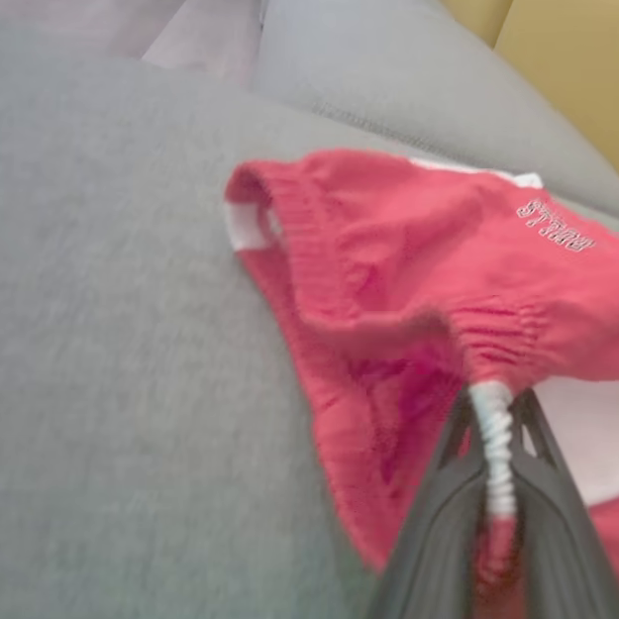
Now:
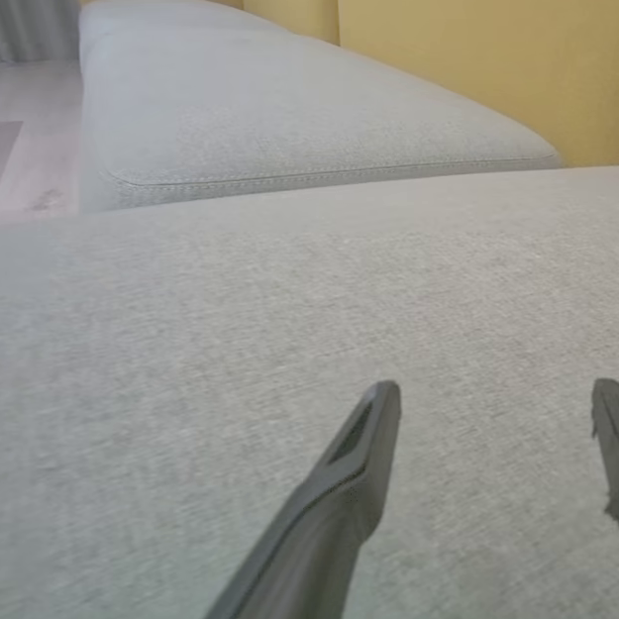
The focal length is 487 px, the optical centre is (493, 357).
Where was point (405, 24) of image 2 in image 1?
[559, 58]
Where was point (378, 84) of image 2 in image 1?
[524, 102]
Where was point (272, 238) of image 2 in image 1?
hidden
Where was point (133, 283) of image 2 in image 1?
hidden
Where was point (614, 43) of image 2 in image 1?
out of view
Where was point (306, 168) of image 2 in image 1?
[456, 147]
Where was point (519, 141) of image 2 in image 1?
out of view
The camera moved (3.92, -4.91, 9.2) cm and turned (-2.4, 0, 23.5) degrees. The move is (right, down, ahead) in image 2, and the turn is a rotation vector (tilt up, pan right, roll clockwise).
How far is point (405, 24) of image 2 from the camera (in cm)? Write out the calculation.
In image 1: (559, 58)
Lens distortion: too large to triangulate
Depth: about 101.8 cm
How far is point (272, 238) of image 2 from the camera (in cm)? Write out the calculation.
In image 1: hidden, so can't triangulate
Depth: about 23.6 cm
